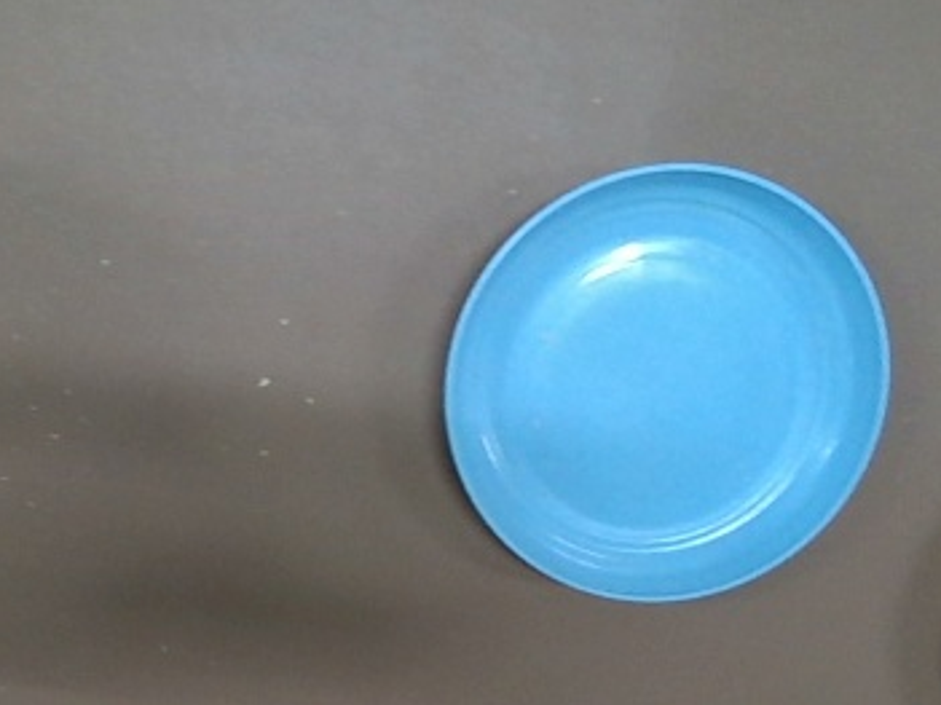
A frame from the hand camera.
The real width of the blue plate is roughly 199 millimeters.
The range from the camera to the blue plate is 484 millimeters.
